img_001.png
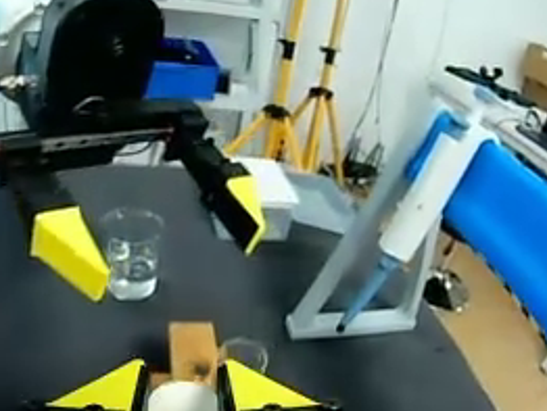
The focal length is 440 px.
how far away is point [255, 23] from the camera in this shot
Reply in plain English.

Somewhere near 7 feet.

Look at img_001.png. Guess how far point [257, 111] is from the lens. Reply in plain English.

That's 7 feet.

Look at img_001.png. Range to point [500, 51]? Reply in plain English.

9 feet, roughly.

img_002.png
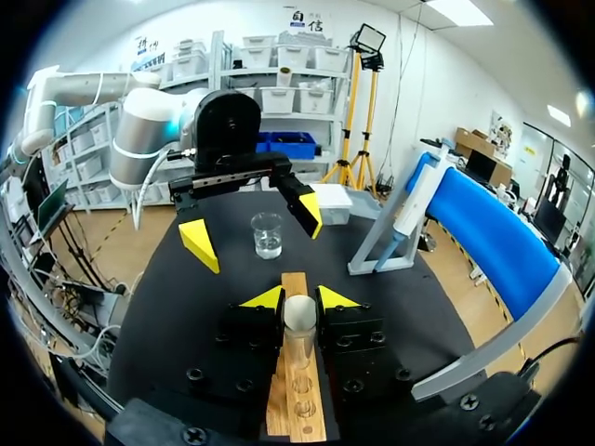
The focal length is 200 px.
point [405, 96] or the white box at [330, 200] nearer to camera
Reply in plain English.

The white box at [330, 200] is in front.

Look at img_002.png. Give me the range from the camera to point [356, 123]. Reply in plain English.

I'd estimate 7 feet.

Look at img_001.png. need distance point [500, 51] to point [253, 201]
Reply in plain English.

11 feet

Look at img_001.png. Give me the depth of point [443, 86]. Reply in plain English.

Around 7 feet.

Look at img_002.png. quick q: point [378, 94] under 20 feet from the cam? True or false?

True.

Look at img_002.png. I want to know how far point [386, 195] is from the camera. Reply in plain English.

8 feet, roughly.

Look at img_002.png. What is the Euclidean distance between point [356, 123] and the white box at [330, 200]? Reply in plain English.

Best guess: 6 feet.

